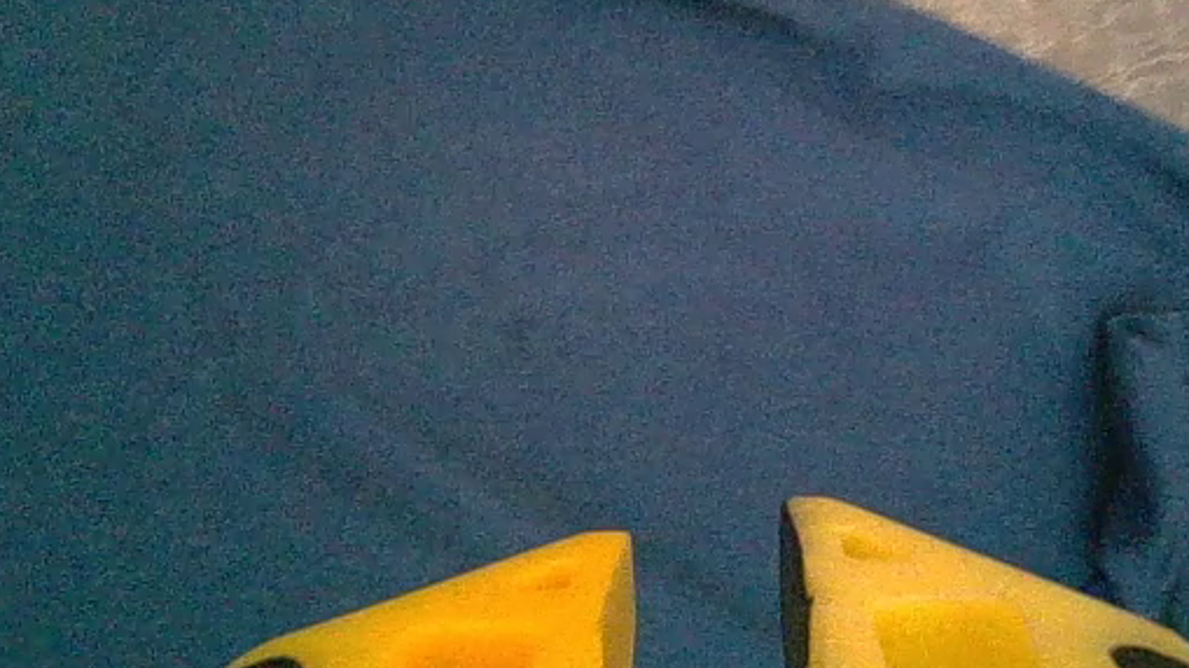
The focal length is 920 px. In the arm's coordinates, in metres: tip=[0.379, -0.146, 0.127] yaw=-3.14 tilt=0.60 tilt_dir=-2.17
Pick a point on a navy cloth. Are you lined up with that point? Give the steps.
Navy cloth: at (437, 218)
Where the gripper would land if it went straight down: (526, 390)
Gap right in the picture ≈ -0.019 m
Gap up in the picture ≈ 0.038 m
Picture right, in the arm's axes = (cos(yaw), sin(yaw)) = (cos(-3.14), sin(-3.14)) = (-1.000, -0.002)
Picture up, in the arm's axes = (-sin(yaw), cos(yaw)) = (0.002, -1.000)
Move = gap right * picture right + gap up * picture up = -0.019 * (-1.000, -0.002) + 0.038 * (0.002, -1.000) = (0.019, -0.038) m
New position = tip + move = (0.379, -0.146) + (0.019, -0.038) = (0.398, -0.184) m
Length of the move = sqrt(0.019^2 + (-0.038)^2) = 0.042 m
Lined up (within 0.02 m)? 0.042 >= 0.02, so no
